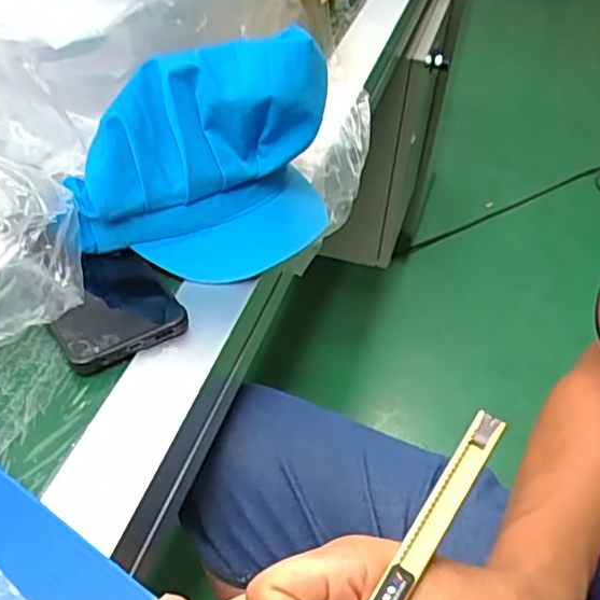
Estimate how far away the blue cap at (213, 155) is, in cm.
43.4
